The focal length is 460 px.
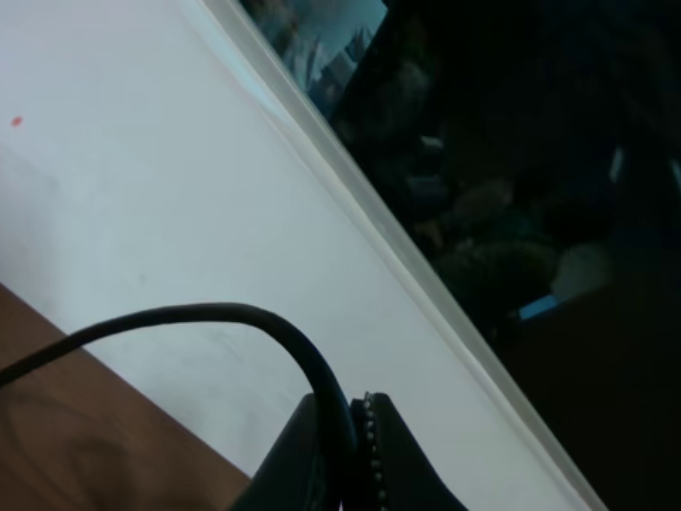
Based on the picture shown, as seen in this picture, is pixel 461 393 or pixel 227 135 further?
pixel 461 393

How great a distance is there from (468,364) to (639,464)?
50.4cm

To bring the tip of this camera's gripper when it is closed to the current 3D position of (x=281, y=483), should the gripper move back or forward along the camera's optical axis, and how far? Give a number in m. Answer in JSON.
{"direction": "back", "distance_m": 0.035}

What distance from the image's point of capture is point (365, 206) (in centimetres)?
44.3

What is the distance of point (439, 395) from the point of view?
0.553 m

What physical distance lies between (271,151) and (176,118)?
0.279ft

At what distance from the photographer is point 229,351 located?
1.741 feet

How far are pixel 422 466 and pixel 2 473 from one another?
0.492 meters

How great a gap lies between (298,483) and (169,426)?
1.936 feet

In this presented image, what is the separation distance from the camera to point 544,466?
62.0cm

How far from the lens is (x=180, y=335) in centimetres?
52.1

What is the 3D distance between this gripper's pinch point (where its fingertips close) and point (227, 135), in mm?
352

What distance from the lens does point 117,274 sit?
48.2 centimetres

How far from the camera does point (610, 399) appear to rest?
0.748m

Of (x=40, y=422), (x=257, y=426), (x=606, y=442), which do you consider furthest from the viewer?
(x=606, y=442)

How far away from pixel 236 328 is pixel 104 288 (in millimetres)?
145

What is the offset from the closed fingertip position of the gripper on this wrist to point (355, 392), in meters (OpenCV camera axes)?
(0.018, 0.131, 0.461)

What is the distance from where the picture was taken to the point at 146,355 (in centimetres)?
53.8

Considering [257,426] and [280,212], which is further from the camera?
[257,426]

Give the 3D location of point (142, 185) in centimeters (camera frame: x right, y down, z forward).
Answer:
(-18.4, -6.5, 42.9)

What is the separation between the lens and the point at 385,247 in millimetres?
457

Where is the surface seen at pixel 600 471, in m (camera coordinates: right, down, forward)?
(0.456, 0.379, 0.792)

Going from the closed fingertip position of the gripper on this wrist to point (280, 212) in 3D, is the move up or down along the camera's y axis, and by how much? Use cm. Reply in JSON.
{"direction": "up", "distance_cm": 7.5}

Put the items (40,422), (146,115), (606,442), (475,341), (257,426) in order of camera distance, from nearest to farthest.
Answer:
(146,115) → (40,422) → (475,341) → (257,426) → (606,442)

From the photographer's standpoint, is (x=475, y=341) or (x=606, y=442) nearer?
(x=475, y=341)

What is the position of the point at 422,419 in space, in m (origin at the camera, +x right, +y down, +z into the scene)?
(0.103, 0.206, 0.577)

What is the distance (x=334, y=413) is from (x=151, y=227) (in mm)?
416
